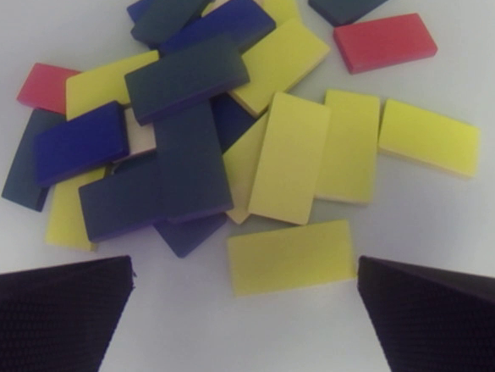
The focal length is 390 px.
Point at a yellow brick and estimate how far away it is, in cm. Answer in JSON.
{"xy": [300, 256], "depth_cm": 12.6}
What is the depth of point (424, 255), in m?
0.128
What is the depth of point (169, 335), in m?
0.126
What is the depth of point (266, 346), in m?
0.123
